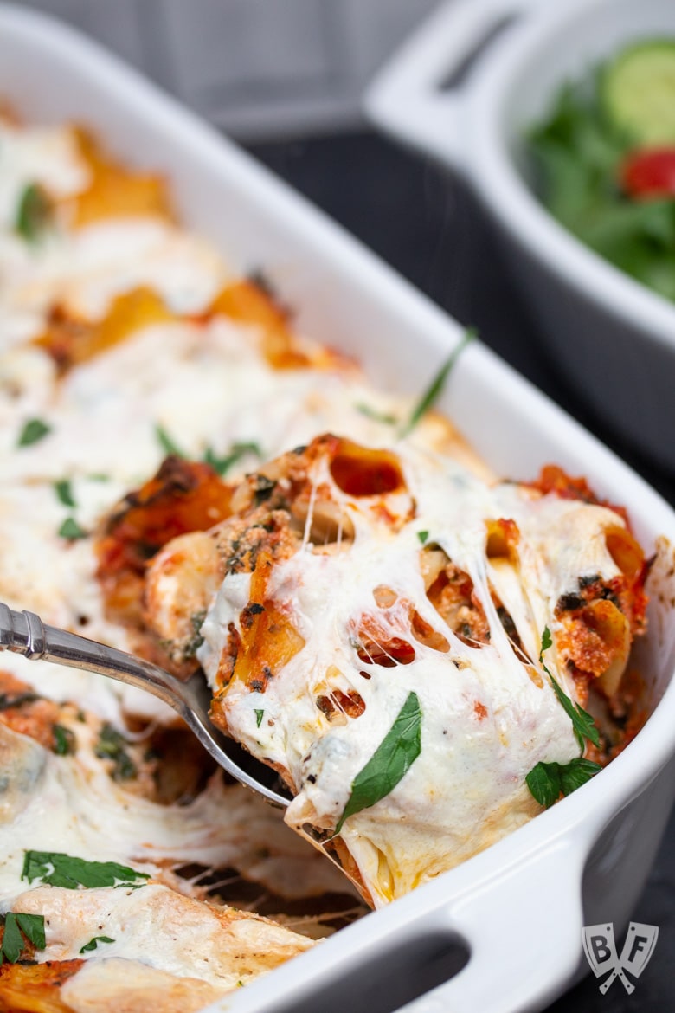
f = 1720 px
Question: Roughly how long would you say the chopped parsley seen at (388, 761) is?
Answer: It's 30 mm long.

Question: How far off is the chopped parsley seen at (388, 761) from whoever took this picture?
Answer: 336 mm from the camera.

